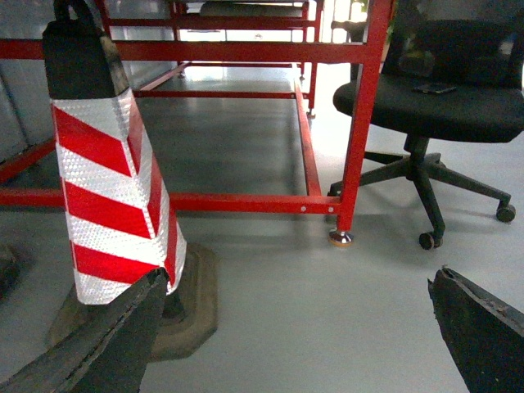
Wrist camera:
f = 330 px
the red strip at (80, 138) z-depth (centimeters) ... 55.8
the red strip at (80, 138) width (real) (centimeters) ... 5.3
